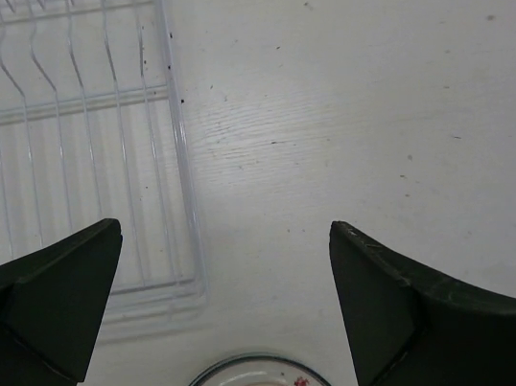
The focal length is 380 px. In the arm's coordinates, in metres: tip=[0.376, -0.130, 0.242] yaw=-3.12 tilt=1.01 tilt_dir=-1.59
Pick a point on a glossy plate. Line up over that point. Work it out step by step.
Glossy plate: pixel (253, 383)
Where the gripper would land: (219, 230)
Gap right in the picture ≈ 0.035 m
Gap up in the picture ≈ -0.151 m
Picture right, in the arm's axes = (cos(yaw), sin(yaw)) = (cos(-3.12), sin(-3.12)) = (-1.000, -0.022)
Picture up, in the arm's axes = (-sin(yaw), cos(yaw)) = (0.022, -1.000)
Move = gap right × picture right + gap up × picture up = 0.035 × (-1.000, -0.022) + (-0.151) × (0.022, -1.000) = (-0.038, 0.150) m
Target = tip + move = (0.376, -0.130) + (-0.038, 0.150) = (0.338, 0.020) m
Length of the move = √((-0.038)² + 0.150²) = 0.155 m
Already lined up (within 0.02 m)? 0.155 ≥ 0.02, so no
